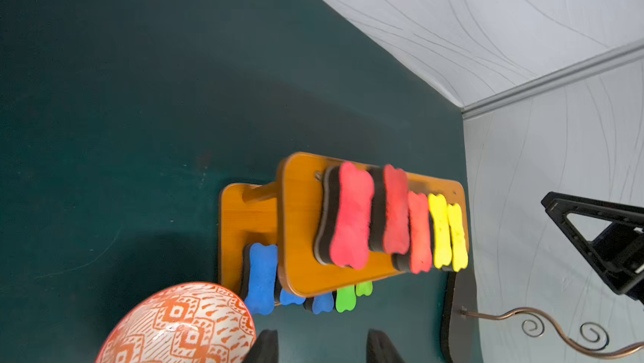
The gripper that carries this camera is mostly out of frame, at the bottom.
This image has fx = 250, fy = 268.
Is the yellow eraser at column 436, row 199 sitting left or right of the fingertips?
Answer:
right
how much left or right till im lined up with the patterned bowl at column 174, row 351
Answer:
13.6 cm left
I want to point straight at the patterned bowl at column 174, row 351. In my camera view, up or down?
Answer:
down
Robot, how far forward along the gripper's pointing direction is the yellow eraser at column 436, row 199 from your fingertips?
Answer:
about 17.3 cm
